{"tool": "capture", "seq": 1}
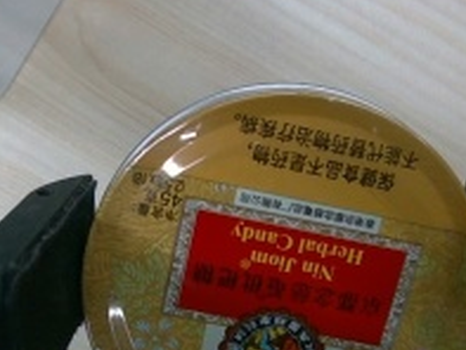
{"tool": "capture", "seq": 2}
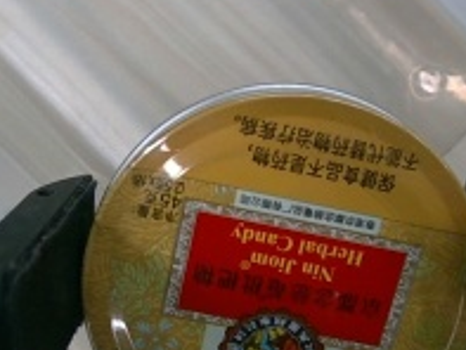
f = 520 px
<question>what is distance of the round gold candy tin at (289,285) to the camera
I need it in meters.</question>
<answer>0.077 metres</answer>
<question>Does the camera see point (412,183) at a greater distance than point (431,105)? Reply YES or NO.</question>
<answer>NO</answer>
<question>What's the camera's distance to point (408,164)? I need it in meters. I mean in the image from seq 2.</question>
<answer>0.076 metres</answer>
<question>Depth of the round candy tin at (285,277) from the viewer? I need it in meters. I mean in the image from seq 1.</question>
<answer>0.080 metres</answer>
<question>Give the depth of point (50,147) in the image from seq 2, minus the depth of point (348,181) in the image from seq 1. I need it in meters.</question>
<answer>0.138 metres</answer>
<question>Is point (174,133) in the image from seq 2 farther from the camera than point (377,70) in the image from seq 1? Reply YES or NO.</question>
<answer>NO</answer>
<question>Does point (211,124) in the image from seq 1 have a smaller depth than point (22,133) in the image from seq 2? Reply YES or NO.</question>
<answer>YES</answer>
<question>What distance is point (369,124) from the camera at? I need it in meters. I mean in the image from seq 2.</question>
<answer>0.075 metres</answer>
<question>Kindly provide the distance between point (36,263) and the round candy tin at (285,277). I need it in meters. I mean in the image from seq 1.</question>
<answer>0.036 metres</answer>
